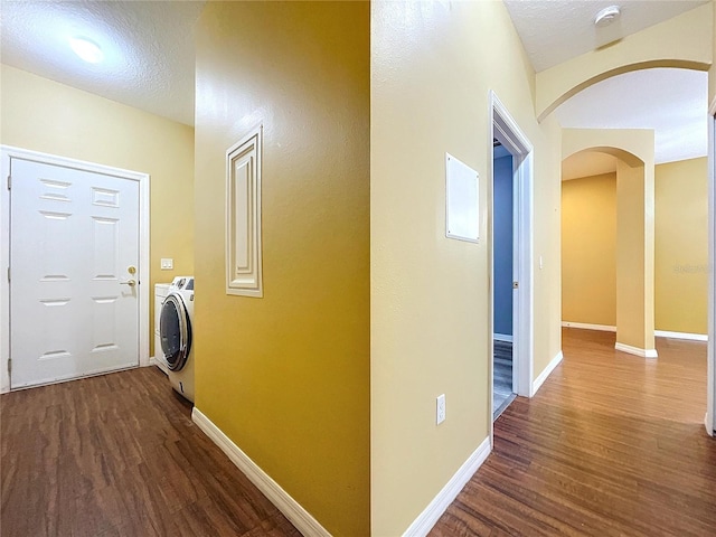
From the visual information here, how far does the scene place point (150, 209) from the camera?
3.04 metres

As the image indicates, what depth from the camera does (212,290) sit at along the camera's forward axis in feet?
5.84

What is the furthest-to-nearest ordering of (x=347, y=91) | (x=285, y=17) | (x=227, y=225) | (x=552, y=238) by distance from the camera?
1. (x=552, y=238)
2. (x=227, y=225)
3. (x=285, y=17)
4. (x=347, y=91)

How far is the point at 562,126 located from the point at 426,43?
2.98 m

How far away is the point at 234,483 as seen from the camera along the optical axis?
1375 mm

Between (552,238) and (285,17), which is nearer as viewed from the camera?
(285,17)

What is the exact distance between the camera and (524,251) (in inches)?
91.2

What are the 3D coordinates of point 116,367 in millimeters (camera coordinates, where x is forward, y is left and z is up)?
(2846, 2336, -959)

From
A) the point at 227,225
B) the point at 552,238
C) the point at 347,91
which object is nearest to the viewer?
the point at 347,91

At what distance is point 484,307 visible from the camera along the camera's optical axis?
1612 millimetres

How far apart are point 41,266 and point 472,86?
3.52 m

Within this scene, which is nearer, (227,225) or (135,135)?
(227,225)

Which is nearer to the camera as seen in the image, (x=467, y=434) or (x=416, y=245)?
(x=416, y=245)

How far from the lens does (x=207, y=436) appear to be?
1771 mm

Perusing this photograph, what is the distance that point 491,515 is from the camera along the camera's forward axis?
3.88 feet

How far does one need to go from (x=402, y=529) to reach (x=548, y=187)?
2.93 m

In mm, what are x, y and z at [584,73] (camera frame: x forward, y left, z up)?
(2129, -1642, 1415)

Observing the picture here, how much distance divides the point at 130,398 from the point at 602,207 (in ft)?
21.8

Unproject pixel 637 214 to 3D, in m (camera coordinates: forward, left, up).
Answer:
(3.38, -3.21, 0.62)

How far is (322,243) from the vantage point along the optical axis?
40.9 inches

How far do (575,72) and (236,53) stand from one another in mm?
2355

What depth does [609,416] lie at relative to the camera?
1.98 meters

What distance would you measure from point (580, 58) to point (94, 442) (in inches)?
160
